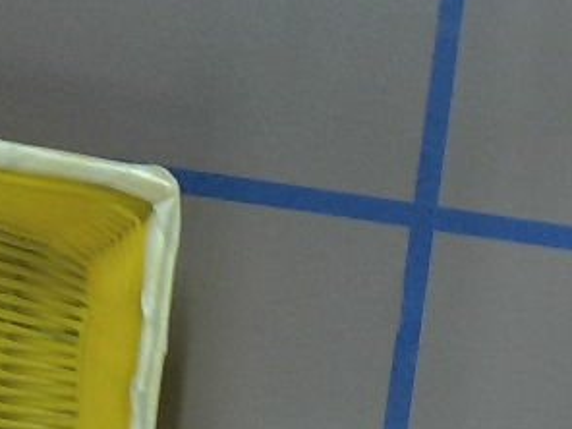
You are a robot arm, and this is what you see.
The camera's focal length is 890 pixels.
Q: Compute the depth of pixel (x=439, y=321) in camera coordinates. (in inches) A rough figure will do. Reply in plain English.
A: Measured from the camera, pixel (x=439, y=321) is 14 inches away.
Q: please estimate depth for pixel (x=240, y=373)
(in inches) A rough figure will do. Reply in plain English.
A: From where the picture was taken, pixel (x=240, y=373) is about 14 inches away.
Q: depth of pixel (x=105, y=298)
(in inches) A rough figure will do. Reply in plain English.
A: Looking through the camera, pixel (x=105, y=298) is about 13 inches away.
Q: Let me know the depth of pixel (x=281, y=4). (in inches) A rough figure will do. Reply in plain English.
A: From where the picture was taken, pixel (x=281, y=4) is about 15 inches away.
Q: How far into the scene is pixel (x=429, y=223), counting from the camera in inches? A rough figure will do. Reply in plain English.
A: From the viewpoint of this photo, pixel (x=429, y=223) is 14 inches away.
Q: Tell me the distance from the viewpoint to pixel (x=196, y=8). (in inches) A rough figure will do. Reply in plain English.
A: The estimated depth of pixel (x=196, y=8) from the camera is 15 inches.
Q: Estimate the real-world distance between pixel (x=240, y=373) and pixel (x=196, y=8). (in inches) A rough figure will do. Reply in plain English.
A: In the real scene, pixel (x=240, y=373) and pixel (x=196, y=8) are separated by 6 inches, point to point.
